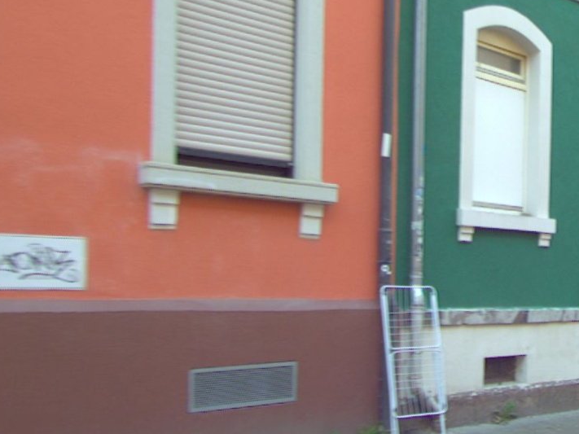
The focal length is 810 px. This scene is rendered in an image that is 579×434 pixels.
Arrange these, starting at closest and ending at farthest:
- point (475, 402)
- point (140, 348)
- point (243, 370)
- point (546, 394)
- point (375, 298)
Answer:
1. point (140, 348)
2. point (243, 370)
3. point (375, 298)
4. point (475, 402)
5. point (546, 394)

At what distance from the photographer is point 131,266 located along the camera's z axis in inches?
226

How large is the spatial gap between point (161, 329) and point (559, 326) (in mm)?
4413

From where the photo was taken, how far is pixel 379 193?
686cm

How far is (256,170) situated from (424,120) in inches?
70.8

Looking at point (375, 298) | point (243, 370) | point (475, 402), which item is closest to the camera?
point (243, 370)

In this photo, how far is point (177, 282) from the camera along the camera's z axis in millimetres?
5900

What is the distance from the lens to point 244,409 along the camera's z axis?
5957 millimetres

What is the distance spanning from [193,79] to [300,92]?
843 mm

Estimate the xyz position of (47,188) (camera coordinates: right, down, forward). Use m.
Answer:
(-1.45, -0.15, 5.47)

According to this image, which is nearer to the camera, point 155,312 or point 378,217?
point 155,312

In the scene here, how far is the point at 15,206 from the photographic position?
5.38 metres

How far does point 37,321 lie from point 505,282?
431 cm

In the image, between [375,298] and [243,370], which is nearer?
[243,370]

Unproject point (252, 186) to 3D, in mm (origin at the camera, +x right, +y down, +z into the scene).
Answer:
(-242, -212, 6063)

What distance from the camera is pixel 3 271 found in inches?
209

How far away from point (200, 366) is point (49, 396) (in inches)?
39.2

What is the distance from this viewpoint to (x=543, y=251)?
8.02 meters

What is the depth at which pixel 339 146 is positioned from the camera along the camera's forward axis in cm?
668

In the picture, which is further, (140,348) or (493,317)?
(493,317)

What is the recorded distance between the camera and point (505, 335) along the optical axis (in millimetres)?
7635

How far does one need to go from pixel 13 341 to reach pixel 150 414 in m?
0.96

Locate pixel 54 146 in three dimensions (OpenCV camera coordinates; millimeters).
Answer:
(-1406, -408, 5500)
